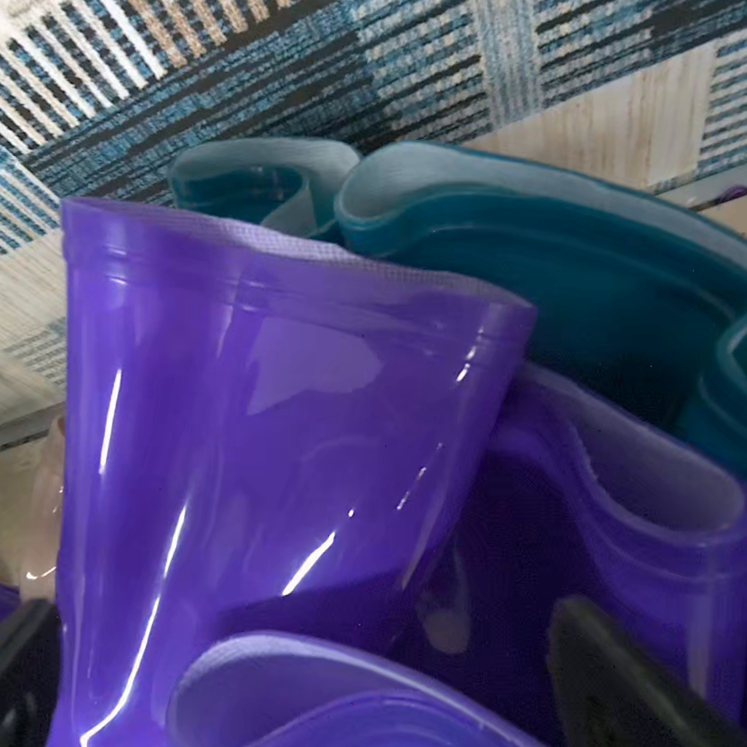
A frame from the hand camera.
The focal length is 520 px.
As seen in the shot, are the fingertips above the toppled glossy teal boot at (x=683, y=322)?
No.

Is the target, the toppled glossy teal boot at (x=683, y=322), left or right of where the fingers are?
The toppled glossy teal boot at (x=683, y=322)? right.

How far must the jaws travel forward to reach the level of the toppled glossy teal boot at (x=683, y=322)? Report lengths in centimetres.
Around 7.0cm to go.

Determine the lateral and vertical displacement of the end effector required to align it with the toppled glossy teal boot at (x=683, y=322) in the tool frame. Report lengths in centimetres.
You'd move 10.4cm right and 2.7cm up.

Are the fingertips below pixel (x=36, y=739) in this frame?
No.

